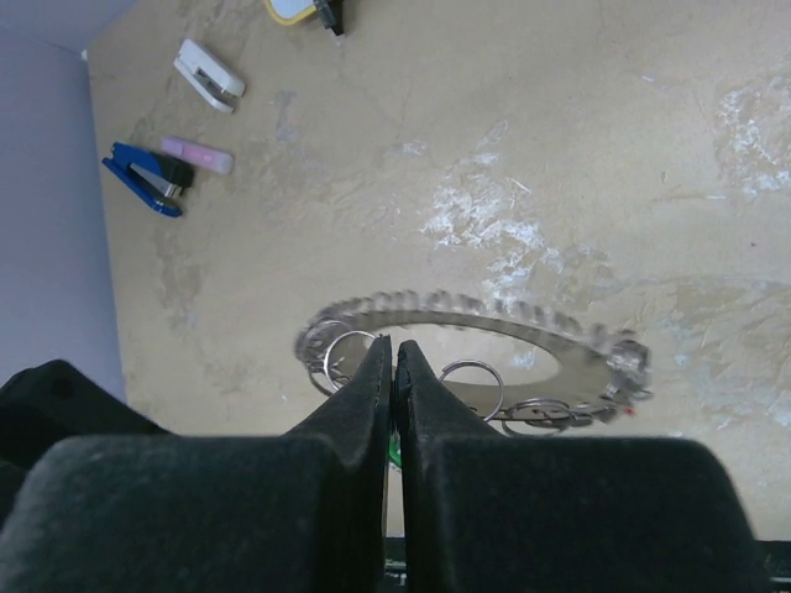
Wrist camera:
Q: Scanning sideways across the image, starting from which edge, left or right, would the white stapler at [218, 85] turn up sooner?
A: Left.
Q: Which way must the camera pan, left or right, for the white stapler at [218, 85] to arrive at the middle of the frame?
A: Left.
